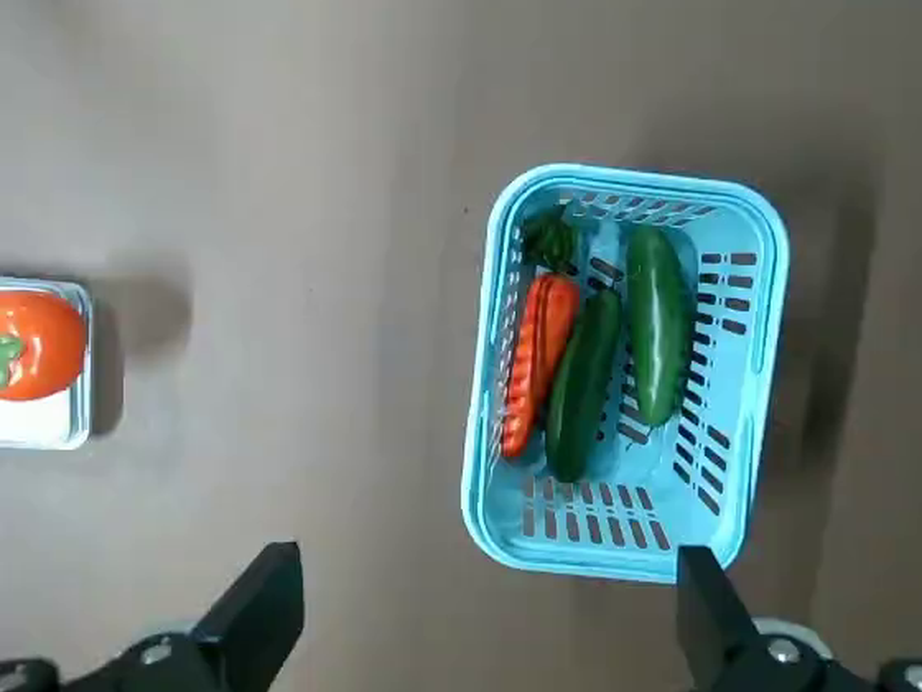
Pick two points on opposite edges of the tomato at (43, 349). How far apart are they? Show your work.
Real size ≈ 8.0 cm
Endpoints: (43, 292), (43, 396)
Size in the image = 396 - 292 = 104 px
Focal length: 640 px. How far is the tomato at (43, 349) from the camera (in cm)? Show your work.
Depth = focal length · real size / size in the image = 640 · 8.0 / 104 = 49.2 cm
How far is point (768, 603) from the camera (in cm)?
60.8
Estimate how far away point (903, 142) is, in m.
0.561
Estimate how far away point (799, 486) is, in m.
0.595
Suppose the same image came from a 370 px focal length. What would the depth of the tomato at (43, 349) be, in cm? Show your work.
Depth = focal length · real size / size in the image = 370 · 8.0 / 104 = 28.5 cm
